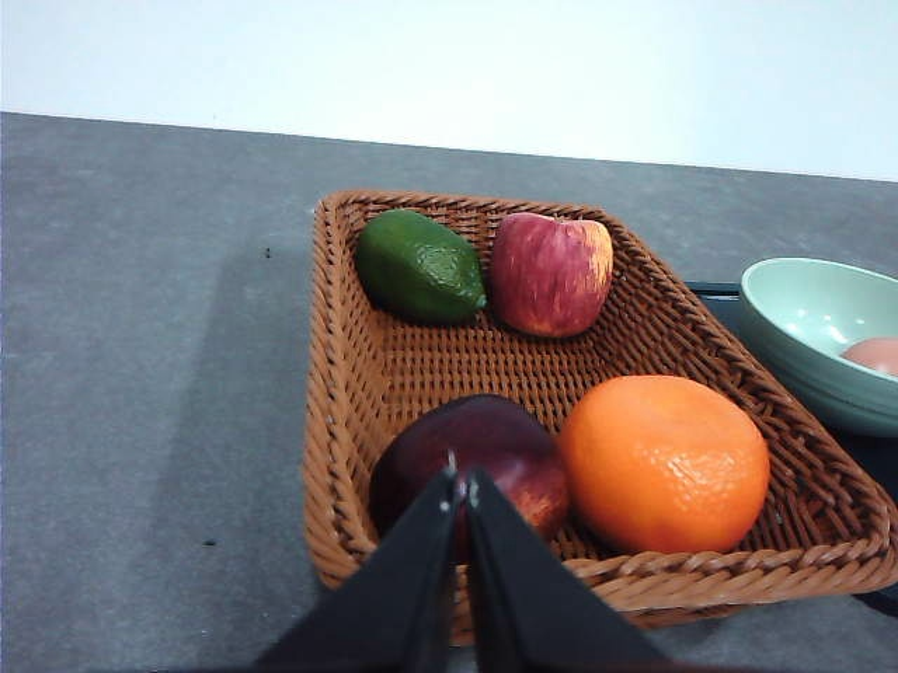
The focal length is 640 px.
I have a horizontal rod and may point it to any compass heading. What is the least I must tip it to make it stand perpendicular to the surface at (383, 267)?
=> 6°
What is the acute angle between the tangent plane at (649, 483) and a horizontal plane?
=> 52°
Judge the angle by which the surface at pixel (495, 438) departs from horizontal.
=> 9°
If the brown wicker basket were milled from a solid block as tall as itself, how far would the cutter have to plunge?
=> 6 cm
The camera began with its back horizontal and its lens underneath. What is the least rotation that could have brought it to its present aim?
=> 57°
